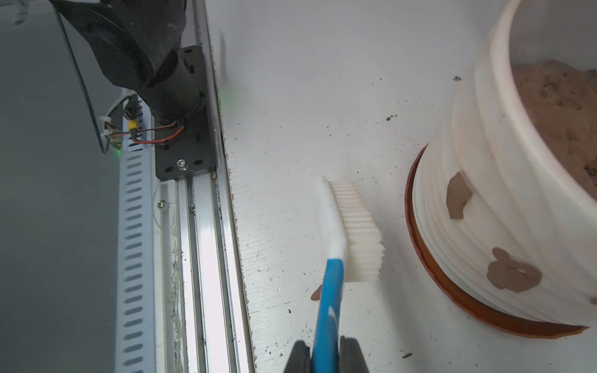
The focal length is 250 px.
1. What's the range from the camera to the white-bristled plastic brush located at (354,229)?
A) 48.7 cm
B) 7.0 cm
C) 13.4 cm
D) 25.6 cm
C
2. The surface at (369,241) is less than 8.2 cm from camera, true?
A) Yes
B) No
B
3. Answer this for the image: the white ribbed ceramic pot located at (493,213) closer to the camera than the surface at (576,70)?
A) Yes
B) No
A
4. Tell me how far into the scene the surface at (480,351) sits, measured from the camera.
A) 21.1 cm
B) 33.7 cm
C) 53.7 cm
A
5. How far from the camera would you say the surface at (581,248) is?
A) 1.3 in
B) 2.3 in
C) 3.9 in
C
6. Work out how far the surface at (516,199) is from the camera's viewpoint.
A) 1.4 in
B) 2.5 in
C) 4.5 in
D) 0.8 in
C
